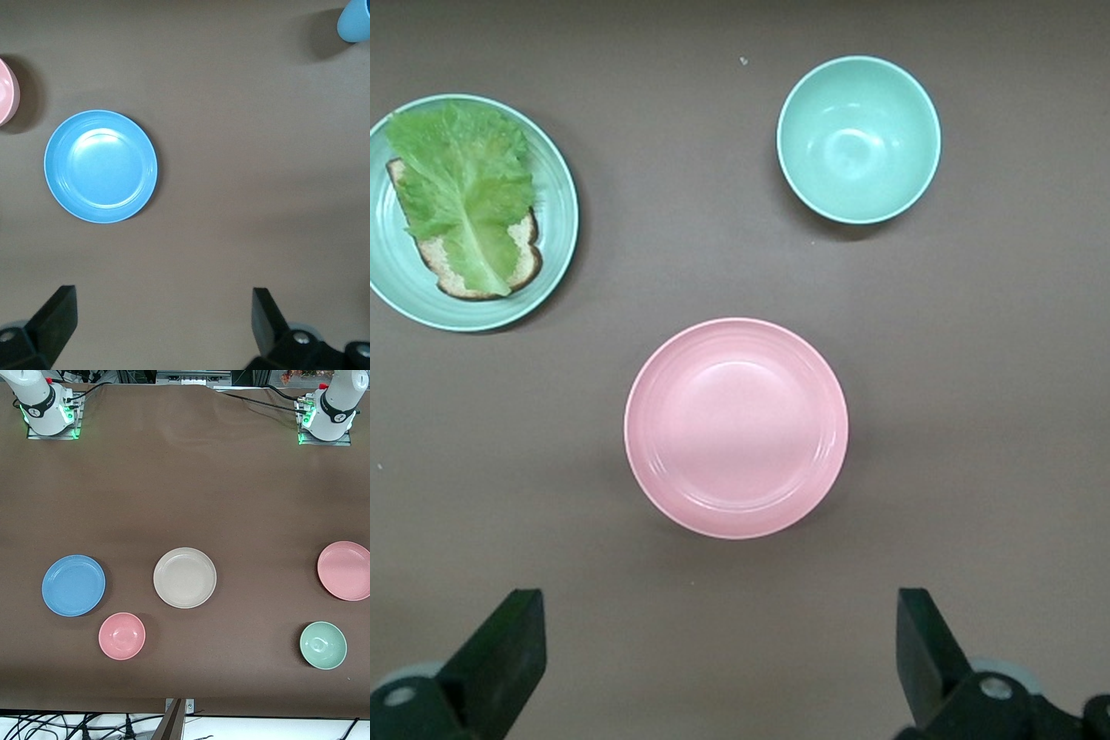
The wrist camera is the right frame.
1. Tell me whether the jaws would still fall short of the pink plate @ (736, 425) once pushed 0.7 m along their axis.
No.
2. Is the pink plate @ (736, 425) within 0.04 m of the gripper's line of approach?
Yes.
